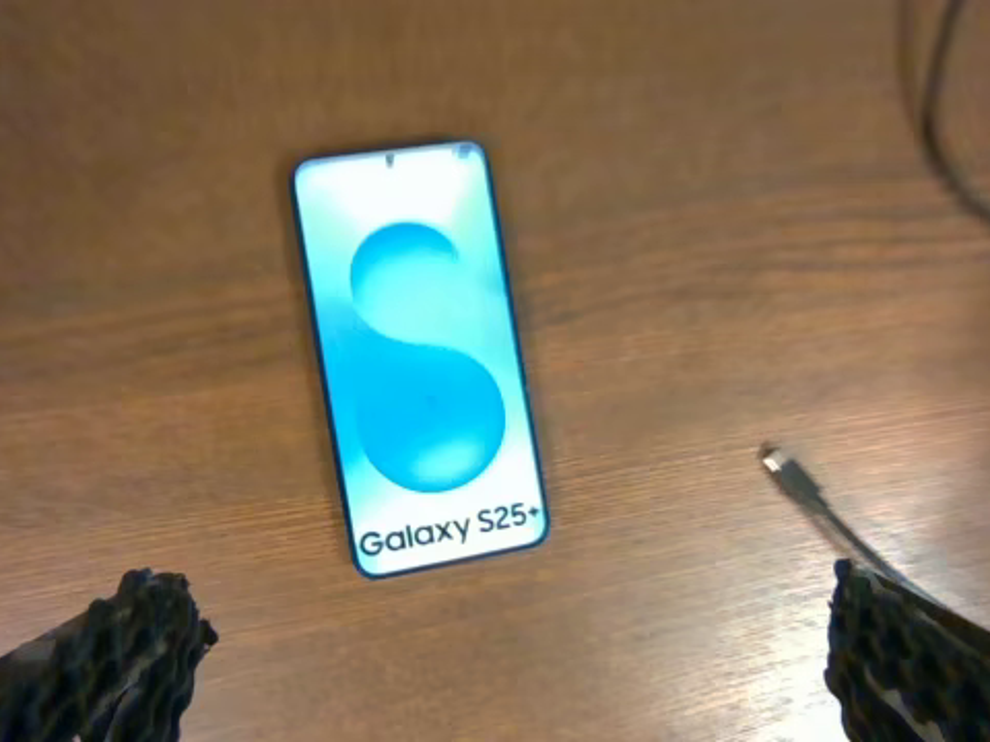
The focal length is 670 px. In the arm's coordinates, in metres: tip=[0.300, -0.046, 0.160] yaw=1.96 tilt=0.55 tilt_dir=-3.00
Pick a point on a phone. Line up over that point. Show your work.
Phone: pixel (432, 431)
Where the gripper would land: (451, 493)
Error right in the picture ≈ -0.008 m
Error up in the picture ≈ 0.023 m
Picture right, in the arm's axes = (cos(yaw), sin(yaw)) = (cos(1.96), sin(1.96)) = (-0.379, 0.925)
Picture up, in the arm's axes = (-sin(yaw), cos(yaw)) = (-0.925, -0.379)
Move = error right * picture right + error up * picture up = -0.008 * (-0.379, 0.925) + 0.023 * (-0.925, -0.379) = (-0.018, -0.016) m
Goal = tip + move = (0.300, -0.046) + (-0.018, -0.016) = (0.282, -0.062) m
Distance to move = sqrt((-0.018)^2 + (-0.016)^2) = 0.024 m
Lined up before moving (within 0.02 m)? 0.024 >= 0.02, so no
